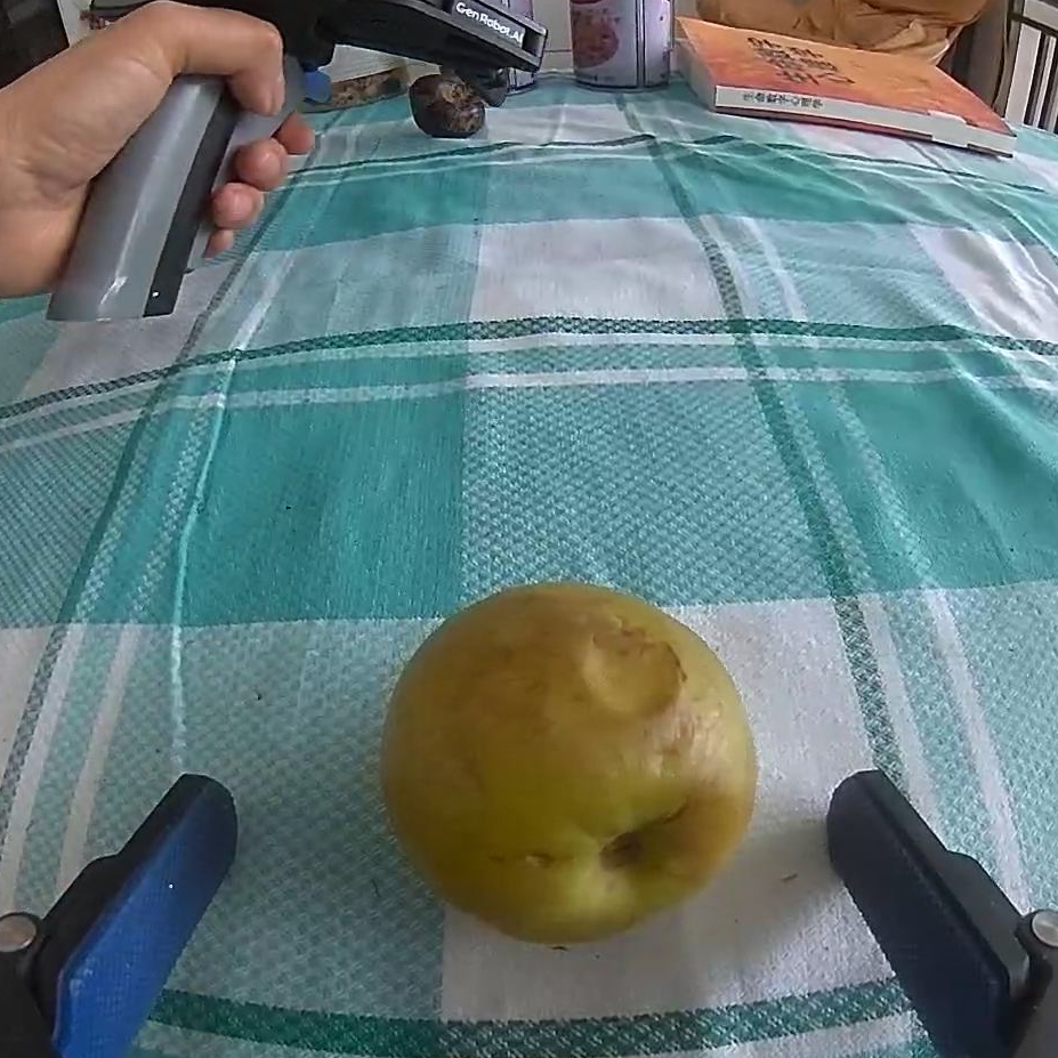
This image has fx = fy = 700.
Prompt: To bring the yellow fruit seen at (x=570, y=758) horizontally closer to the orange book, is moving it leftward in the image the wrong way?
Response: yes

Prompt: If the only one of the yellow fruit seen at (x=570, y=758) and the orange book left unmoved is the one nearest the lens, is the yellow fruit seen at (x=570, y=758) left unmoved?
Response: yes

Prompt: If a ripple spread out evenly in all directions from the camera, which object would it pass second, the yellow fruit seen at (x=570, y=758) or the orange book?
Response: the orange book

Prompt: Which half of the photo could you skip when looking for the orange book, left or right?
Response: left

